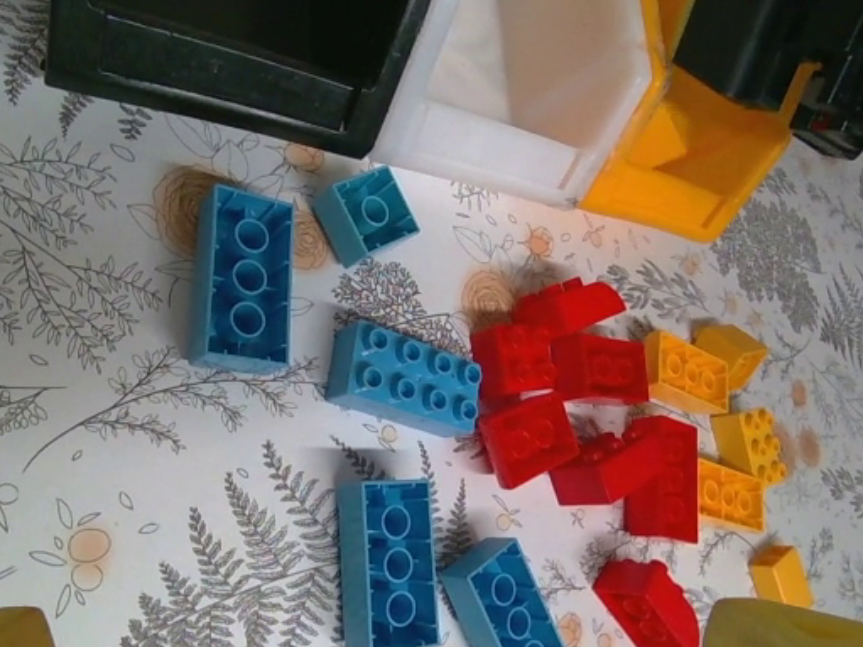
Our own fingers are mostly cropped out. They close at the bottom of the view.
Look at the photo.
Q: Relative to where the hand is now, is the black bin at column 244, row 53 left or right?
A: Left.
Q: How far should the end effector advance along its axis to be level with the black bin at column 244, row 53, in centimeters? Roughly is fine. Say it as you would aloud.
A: Eighteen centimetres.
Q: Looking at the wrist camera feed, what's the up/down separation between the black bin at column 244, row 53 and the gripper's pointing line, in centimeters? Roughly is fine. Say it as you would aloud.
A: Eight centimetres up.
